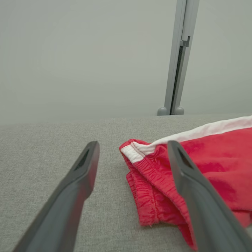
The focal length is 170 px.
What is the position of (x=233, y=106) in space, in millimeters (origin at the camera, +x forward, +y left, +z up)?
(724, -472, 86)

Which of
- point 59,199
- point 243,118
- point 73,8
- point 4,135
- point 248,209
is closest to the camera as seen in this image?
point 59,199

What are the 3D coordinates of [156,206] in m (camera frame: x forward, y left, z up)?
(0.153, -0.028, -0.074)

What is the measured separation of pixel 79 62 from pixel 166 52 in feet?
0.996

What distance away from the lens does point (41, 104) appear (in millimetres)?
669

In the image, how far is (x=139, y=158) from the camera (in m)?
0.180

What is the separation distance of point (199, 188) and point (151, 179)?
0.337ft

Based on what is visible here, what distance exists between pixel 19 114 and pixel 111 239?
0.681 meters

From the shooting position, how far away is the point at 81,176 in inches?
3.03

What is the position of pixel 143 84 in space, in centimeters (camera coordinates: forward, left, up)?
(65.6, -6.7, 15.8)

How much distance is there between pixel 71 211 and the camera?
6.5cm

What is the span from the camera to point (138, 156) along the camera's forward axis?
181mm

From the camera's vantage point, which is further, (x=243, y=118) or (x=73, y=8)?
(x=73, y=8)

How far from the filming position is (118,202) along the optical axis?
183mm

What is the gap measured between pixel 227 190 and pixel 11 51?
2.271 feet

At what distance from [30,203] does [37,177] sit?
0.039 meters

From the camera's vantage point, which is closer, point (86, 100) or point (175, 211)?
point (175, 211)

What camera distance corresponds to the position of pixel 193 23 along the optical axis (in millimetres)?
557

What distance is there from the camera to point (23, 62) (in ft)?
1.936

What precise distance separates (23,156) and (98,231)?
0.171 meters

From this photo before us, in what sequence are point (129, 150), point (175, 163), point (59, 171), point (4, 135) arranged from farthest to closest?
point (4, 135), point (59, 171), point (129, 150), point (175, 163)

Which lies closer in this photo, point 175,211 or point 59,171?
point 175,211

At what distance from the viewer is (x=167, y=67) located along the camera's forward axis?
633 mm
